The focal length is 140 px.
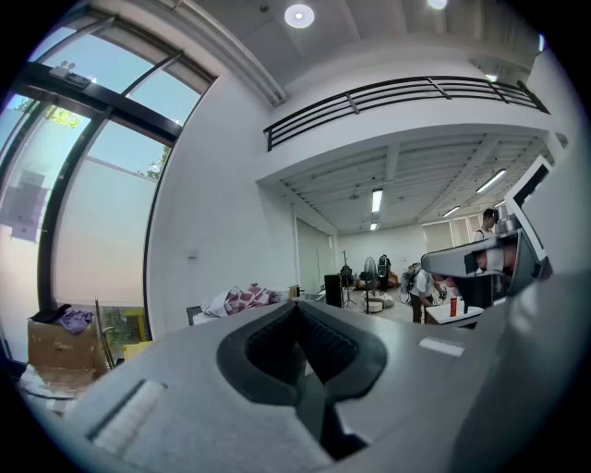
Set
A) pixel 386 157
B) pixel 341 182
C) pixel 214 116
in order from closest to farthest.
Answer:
1. pixel 214 116
2. pixel 386 157
3. pixel 341 182

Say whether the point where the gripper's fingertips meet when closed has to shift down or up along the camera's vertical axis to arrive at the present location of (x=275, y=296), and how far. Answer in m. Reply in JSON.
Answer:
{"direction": "down", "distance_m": 0.359}

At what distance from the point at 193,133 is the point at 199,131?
0.094 metres

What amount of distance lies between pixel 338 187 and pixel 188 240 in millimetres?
2625

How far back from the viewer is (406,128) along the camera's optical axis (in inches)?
39.01

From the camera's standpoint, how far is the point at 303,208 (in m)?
3.196

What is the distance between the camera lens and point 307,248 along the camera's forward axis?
140.36 inches

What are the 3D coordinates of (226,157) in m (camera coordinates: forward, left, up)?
(1.461, 0.816, 0.930)

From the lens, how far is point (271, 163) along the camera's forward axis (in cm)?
182.4

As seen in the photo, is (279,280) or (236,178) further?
(279,280)

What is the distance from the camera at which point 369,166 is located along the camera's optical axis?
1979 millimetres

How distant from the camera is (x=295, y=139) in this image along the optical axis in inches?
65.95

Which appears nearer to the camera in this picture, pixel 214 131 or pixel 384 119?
pixel 384 119

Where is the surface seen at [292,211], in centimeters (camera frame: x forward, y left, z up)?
(281.0, 4.5, 47.9)

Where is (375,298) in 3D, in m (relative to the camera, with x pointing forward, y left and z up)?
(3.136, -2.095, -1.670)

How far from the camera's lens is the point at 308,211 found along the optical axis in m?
3.429

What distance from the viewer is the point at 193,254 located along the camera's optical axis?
1048 mm

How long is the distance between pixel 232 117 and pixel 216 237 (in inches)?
68.36

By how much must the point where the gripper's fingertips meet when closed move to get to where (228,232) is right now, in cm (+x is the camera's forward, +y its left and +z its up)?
(130.2, 71.3, 7.7)

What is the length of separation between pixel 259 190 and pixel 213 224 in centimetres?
91.5

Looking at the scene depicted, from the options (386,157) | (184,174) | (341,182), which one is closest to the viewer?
(184,174)

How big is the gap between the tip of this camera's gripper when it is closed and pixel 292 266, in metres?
2.462

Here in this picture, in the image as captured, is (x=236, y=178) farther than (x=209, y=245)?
Yes

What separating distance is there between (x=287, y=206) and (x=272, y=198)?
49.2cm

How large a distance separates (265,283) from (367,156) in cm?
233.5

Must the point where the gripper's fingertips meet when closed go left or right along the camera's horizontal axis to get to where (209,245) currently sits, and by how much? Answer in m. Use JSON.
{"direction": "left", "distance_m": 0.813}

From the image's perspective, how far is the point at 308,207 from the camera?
338.7 centimetres
